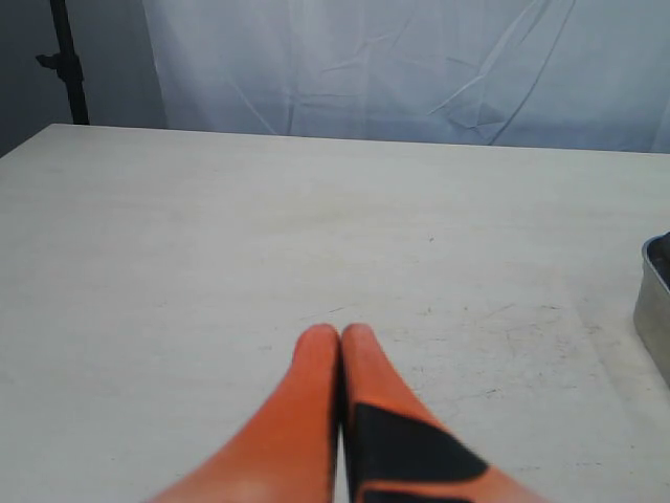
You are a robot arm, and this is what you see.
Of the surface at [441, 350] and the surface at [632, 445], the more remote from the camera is the surface at [441, 350].
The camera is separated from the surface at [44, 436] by 30 centimeters.
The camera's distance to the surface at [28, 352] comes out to 35 centimeters.
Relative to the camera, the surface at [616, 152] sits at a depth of 67 centimeters.
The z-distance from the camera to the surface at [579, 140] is 72 centimeters.
